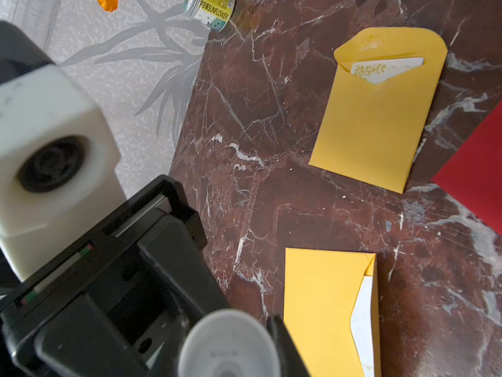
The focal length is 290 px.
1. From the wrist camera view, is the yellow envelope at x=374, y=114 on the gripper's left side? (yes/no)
No
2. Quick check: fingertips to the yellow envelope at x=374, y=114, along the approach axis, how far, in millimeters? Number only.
201
